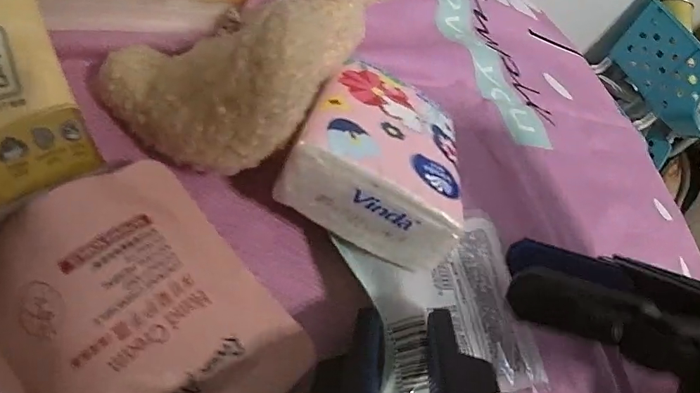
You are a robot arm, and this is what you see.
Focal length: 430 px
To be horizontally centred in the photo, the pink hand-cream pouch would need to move right.
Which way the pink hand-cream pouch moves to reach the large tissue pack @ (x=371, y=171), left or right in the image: right.
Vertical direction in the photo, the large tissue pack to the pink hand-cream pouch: down.
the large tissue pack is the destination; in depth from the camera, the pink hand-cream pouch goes farther
